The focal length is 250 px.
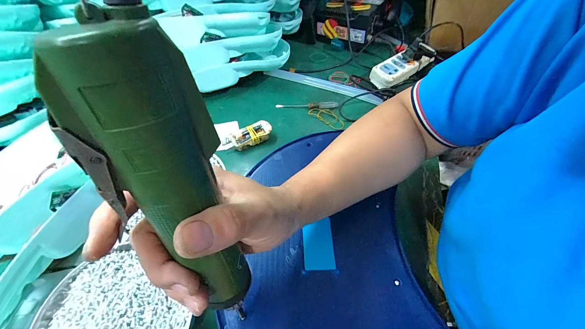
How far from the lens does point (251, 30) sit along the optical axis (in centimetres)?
48.2

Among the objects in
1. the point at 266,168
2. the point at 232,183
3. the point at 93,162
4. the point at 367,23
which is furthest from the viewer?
the point at 367,23

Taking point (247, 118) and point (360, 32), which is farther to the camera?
point (360, 32)

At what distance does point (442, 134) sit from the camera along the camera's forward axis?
0.27 metres

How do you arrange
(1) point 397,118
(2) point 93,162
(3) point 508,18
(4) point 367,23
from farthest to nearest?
(4) point 367,23 → (1) point 397,118 → (3) point 508,18 → (2) point 93,162

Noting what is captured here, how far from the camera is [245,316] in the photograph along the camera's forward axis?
245mm

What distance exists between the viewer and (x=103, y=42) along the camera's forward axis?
8.2 cm

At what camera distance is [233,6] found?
46.6cm

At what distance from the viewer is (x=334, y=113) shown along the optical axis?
20.30 inches

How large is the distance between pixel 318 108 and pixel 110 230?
0.45 metres

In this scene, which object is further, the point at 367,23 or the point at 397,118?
the point at 367,23

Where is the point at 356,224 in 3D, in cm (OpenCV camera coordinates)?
(7.7, 7.2, 30.6)

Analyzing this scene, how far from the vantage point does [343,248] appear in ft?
0.95

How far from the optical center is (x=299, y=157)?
1.231ft

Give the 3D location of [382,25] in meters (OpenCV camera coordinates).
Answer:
(0.211, -0.329, 0.597)

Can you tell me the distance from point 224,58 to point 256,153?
0.20 metres

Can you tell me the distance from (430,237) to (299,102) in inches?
13.75

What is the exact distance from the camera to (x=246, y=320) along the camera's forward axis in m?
0.24

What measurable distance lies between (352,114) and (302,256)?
329 millimetres

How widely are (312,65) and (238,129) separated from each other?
26.5 cm

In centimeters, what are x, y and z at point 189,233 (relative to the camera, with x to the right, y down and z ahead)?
(-4.7, 3.1, 11.5)

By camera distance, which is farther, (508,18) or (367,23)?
(367,23)

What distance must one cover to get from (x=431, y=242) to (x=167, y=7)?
0.57m
